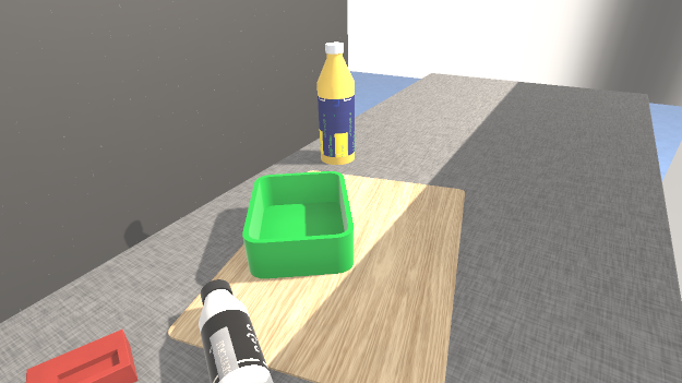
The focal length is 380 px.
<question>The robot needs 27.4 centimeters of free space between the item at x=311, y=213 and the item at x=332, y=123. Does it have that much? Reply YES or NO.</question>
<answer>NO</answer>
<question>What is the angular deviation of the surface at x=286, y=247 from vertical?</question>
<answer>approx. 1 degree</answer>
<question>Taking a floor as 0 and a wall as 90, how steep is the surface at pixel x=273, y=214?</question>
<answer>approx. 0 degrees</answer>
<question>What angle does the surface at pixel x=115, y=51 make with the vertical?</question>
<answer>approx. 0 degrees</answer>
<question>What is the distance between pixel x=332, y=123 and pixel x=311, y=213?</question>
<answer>approx. 18.6 centimeters</answer>
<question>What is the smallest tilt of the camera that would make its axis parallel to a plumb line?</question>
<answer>approx. 60 degrees</answer>
